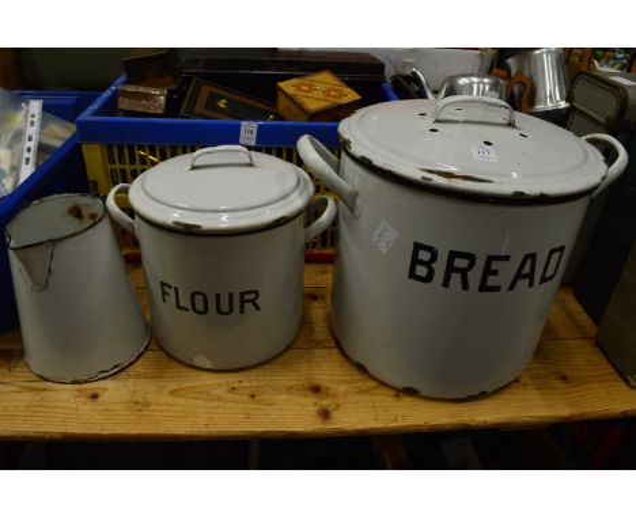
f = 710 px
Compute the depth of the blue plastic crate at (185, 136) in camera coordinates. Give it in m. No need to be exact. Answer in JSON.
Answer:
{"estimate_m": 1.06}
